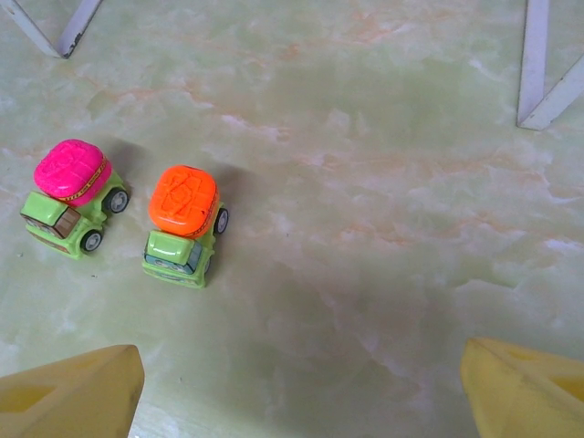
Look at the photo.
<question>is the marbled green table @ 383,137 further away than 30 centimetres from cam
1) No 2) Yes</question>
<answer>1) No</answer>
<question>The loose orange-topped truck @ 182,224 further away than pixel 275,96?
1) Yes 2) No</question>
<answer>2) No</answer>
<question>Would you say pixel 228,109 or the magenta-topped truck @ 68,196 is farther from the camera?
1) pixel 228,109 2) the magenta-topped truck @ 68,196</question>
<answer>1) pixel 228,109</answer>
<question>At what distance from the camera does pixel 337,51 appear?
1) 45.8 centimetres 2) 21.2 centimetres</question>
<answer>2) 21.2 centimetres</answer>
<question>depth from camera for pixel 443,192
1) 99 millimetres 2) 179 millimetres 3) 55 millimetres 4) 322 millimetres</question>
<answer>2) 179 millimetres</answer>
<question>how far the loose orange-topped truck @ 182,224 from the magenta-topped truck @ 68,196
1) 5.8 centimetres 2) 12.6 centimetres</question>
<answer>1) 5.8 centimetres</answer>
